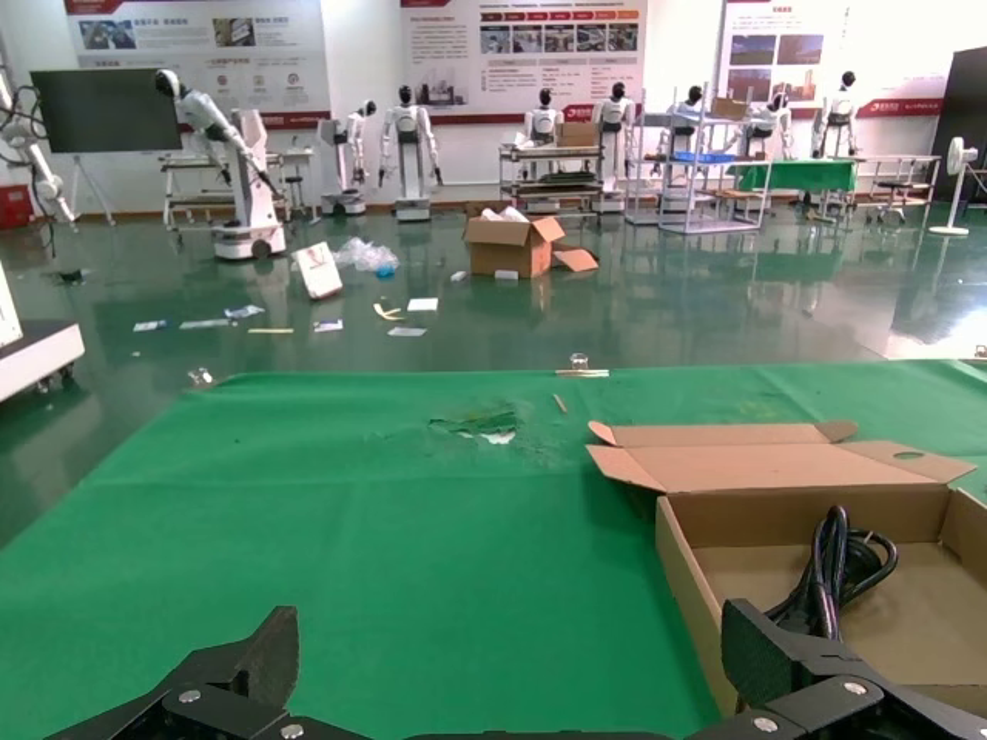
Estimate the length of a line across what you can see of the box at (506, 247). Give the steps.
True span ≈ 54.5 cm
Edges: (471, 248), (551, 247)
Span in the image = √((551 - 471)² + (248 - 247)²) = 80 px
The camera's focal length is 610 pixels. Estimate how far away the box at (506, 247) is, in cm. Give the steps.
Distance from the camera = focal length × true span / span in the image = 610 × 54.5 / 80 = 415.6 cm
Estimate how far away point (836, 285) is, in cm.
381.6
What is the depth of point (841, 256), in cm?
445.4
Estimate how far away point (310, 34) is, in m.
5.158
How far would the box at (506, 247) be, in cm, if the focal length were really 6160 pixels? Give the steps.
Distance from the camera = focal length × true span / span in the image = 6160 × 54.5 / 80 = 4196.5 cm
